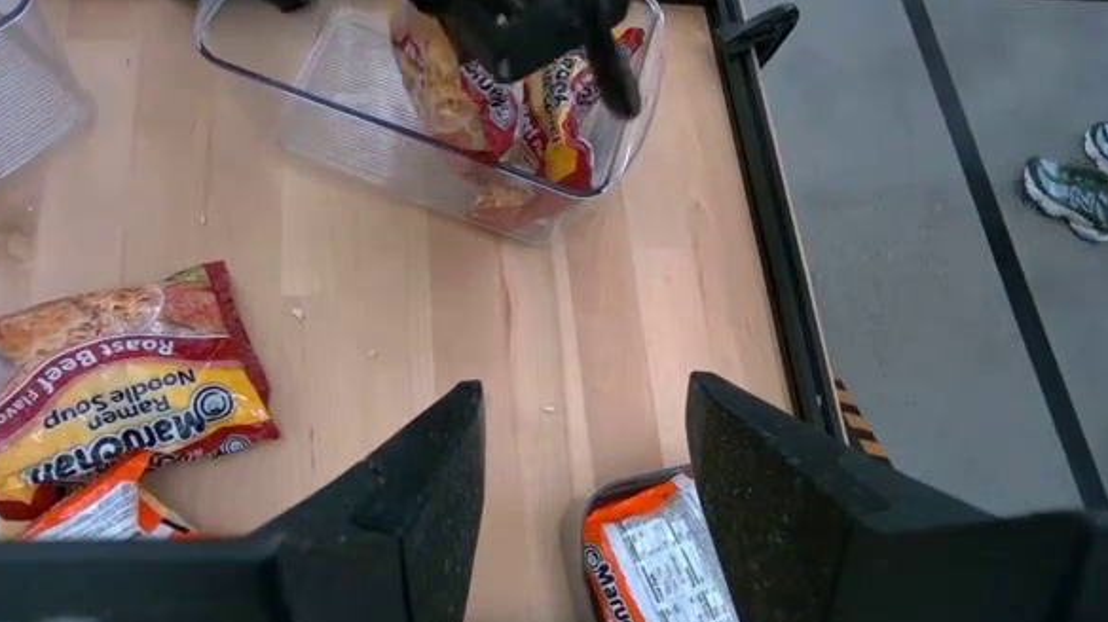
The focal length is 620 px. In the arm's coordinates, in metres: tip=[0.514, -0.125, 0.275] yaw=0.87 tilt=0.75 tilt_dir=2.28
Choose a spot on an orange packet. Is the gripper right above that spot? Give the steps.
Orange packet: pixel (655, 575)
Going straight down, the gripper lands at: (468, 509)
Gap right in the picture ≈ 0.087 m
Gap up in the picture ≈ -0.034 m
Picture right, in the arm's axes = (cos(yaw), sin(yaw)) = (cos(0.87), sin(0.87)) = (0.645, 0.764)
Picture up, in the arm's axes = (-sin(yaw), cos(yaw)) = (-0.764, 0.645)
Move = gap right × picture right + gap up × picture up = 0.087 × (0.645, 0.764) + (-0.034) × (-0.764, 0.645) = (0.082, 0.045) m
Goal = tip + move = (0.514, -0.125) + (0.082, 0.045) = (0.596, -0.080) m
Distance to move = √(0.082² + 0.045²) = 0.094 m
Lined up (within 0.02 m)? 0.094 ≥ 0.02, so no
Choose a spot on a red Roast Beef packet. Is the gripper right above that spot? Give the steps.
Red Roast Beef packet: pixel (97, 385)
Going straight down, the gripper lands at: (468, 509)
Gap right in the picture ≈ -0.188 m
Gap up in the picture ≈ 0.051 m
Picture right, in the arm's axes = (cos(yaw), sin(yaw)) = (cos(0.87), sin(0.87)) = (0.645, 0.764)
Picture up, in the arm's axes = (-sin(yaw), cos(yaw)) = (-0.764, 0.645)
Move = gap right × picture right + gap up × picture up = -0.188 × (0.645, 0.764) + 0.051 × (-0.764, 0.645) = (-0.160, -0.111) m
Goal = tip + move = (0.514, -0.125) + (-0.160, -0.111) = (0.354, -0.236) m
Distance to move = √((-0.160)² + (-0.111)²) = 0.195 m
Lined up (within 0.02 m)? 0.195 ≥ 0.02, so no
